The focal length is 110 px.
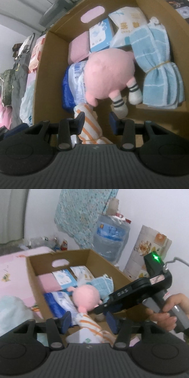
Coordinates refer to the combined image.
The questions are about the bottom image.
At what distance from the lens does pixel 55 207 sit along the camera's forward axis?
5.081ft

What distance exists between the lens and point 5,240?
5.068 ft

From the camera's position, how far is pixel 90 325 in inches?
9.88

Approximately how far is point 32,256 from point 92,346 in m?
0.37

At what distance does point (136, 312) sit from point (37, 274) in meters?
0.39

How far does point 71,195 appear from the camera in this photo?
1.20 m

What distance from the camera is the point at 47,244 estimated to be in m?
1.62

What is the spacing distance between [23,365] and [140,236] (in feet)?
2.48

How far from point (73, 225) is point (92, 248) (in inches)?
30.78

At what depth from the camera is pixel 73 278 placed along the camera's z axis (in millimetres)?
424

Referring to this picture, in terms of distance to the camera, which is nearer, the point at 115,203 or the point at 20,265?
the point at 20,265

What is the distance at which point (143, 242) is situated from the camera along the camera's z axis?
0.60 metres

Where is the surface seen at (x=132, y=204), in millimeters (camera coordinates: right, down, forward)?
(326, -671, 693)

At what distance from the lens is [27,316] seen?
0.598ft

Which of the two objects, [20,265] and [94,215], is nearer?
[20,265]

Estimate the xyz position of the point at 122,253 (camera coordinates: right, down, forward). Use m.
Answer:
(0.248, -0.268, 0.912)

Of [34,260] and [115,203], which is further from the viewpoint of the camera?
[115,203]
